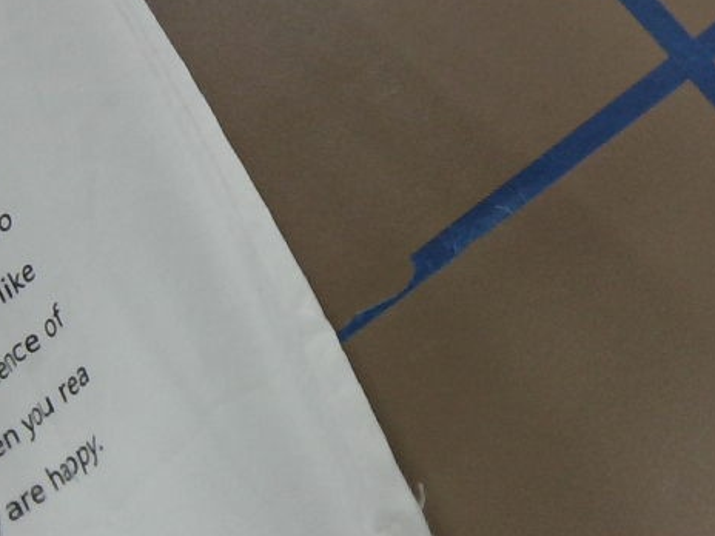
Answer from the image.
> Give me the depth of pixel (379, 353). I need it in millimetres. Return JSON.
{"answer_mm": 251}
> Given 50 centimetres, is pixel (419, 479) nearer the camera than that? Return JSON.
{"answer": true}
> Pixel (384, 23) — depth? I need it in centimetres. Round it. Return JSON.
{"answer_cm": 26}
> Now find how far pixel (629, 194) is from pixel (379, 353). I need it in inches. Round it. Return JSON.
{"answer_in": 4}
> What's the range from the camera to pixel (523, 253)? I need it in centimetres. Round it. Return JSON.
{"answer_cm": 25}
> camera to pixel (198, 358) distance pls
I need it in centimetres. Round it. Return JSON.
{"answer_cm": 24}
